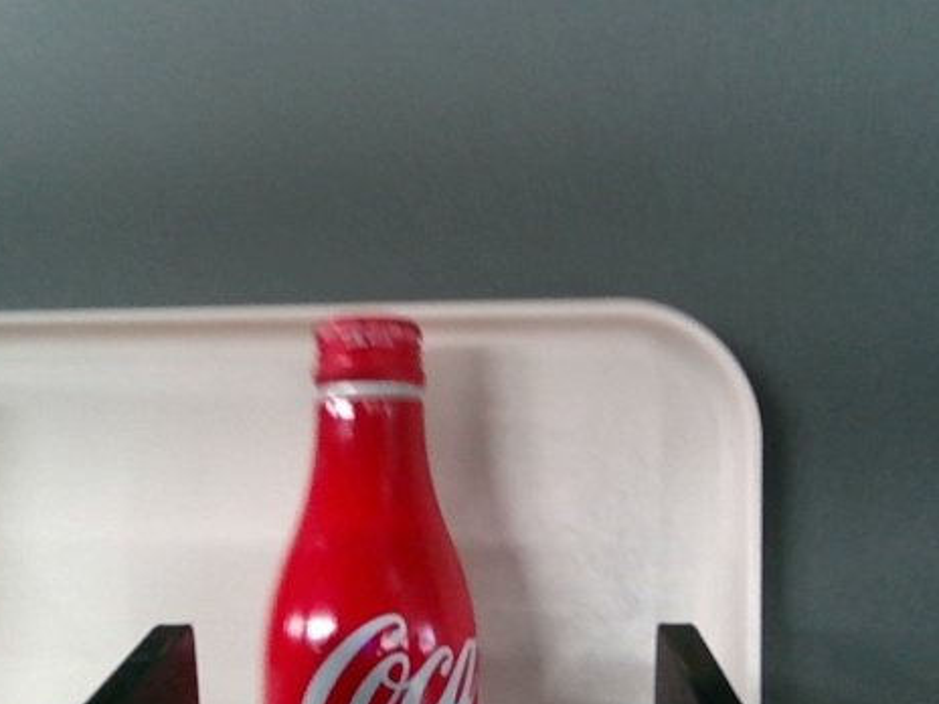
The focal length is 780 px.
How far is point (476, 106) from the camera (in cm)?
24.9
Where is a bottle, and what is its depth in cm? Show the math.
Position in the image: (373, 613)
Endpoints: (278, 585), (466, 585)
Size in the image = 466 - 278 = 188 px
Physical size ≈ 4.4 cm
Distance = focal length × physical size / size in the image = 780 × 4.4 / 188 = 18.3 cm
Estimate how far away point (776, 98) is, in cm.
22.6
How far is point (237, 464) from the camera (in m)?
0.250
